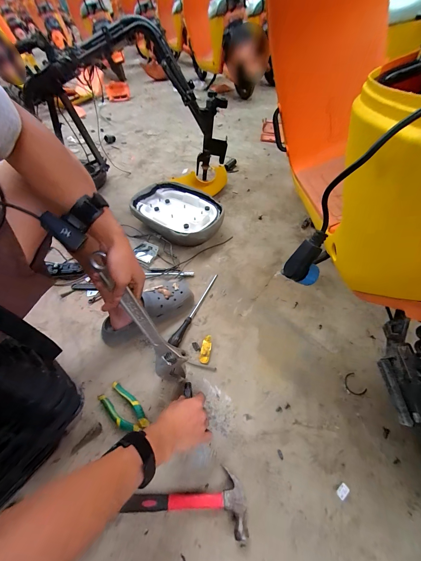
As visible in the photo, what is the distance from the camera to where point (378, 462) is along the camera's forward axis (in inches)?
18.01

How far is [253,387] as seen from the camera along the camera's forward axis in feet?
1.827

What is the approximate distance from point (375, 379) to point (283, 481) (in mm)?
323

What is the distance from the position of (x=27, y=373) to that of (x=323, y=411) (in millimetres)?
616

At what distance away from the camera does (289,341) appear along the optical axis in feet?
2.064

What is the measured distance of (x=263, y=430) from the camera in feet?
1.635

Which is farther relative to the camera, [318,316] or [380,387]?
[318,316]

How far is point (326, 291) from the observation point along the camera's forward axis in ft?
2.444

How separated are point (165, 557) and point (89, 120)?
7.724ft

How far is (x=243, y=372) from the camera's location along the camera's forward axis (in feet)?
1.904

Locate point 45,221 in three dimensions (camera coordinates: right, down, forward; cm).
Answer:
(-25.6, -9.1, 35.5)

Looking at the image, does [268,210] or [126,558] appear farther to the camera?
[268,210]

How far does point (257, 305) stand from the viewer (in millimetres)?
707

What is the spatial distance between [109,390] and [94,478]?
0.318 m

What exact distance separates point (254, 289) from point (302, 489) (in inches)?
19.01

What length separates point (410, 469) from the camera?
447mm

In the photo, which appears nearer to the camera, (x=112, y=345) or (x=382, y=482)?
(x=382, y=482)

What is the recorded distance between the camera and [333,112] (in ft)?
2.604

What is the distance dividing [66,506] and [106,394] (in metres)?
0.345

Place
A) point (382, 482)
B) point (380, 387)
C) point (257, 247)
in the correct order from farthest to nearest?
point (257, 247), point (380, 387), point (382, 482)

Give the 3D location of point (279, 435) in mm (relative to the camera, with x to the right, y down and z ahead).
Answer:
(149, 334, 491)

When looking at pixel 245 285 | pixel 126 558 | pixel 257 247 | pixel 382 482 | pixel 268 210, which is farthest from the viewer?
pixel 268 210

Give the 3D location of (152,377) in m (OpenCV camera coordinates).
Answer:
(-0.147, 0.243, 0.576)
